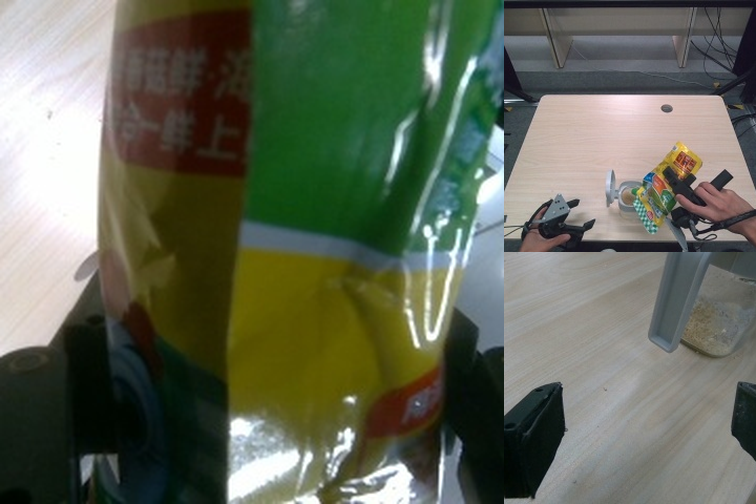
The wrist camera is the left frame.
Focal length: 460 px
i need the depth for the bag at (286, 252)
55 millimeters

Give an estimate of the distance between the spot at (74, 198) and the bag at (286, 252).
409 millimeters

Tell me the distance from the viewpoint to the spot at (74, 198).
422 millimeters

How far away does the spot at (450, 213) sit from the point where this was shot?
62 millimeters

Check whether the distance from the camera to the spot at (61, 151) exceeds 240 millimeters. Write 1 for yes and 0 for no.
1

